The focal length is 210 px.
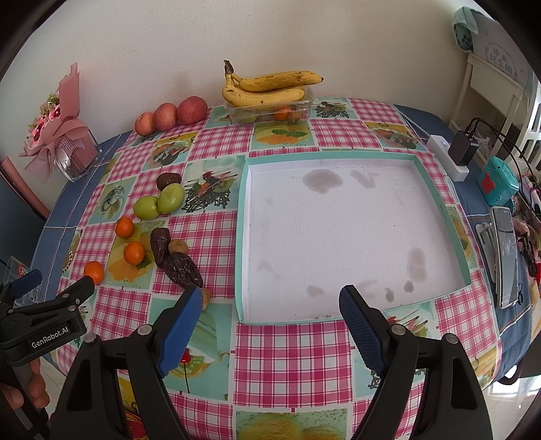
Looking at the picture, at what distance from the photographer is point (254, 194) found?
303mm

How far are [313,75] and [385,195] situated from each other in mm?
294

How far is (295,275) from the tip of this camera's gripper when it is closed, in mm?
111

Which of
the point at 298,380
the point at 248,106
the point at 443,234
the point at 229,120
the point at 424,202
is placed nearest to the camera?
the point at 298,380

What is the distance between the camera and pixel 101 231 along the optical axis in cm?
31.3

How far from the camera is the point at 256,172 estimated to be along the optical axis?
0.32 meters

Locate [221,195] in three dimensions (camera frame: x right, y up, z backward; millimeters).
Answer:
(-76, 59, -316)

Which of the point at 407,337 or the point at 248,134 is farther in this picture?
the point at 248,134

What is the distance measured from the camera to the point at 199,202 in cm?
31.4

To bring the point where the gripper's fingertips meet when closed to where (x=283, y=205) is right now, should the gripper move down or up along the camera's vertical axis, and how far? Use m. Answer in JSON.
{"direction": "up", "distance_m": 0.075}

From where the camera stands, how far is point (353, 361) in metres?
0.18

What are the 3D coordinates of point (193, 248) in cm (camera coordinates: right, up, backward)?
(-10.5, -2.2, -27.2)

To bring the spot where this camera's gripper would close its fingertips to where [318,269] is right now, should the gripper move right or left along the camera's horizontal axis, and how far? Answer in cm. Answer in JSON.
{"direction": "right", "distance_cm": 5.6}

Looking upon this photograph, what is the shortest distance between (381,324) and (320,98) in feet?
1.82

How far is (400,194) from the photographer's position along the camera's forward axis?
0.902ft

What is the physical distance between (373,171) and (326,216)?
127 mm

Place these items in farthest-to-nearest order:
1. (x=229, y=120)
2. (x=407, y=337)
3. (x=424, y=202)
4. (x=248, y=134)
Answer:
(x=229, y=120), (x=248, y=134), (x=424, y=202), (x=407, y=337)

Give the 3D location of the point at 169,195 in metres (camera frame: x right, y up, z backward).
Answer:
(-0.151, 0.056, -0.285)

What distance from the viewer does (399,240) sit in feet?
0.79

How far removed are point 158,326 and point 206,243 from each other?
20.8 cm

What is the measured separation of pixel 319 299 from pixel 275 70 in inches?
20.79

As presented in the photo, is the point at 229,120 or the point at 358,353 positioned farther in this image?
the point at 229,120

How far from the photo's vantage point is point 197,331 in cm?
21.3

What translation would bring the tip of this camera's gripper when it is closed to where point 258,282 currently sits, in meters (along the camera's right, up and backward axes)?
(-0.014, -0.021, -0.108)

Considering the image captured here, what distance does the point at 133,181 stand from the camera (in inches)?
14.60

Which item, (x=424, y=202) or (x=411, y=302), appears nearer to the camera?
(x=411, y=302)

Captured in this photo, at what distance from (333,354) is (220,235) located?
20.6cm
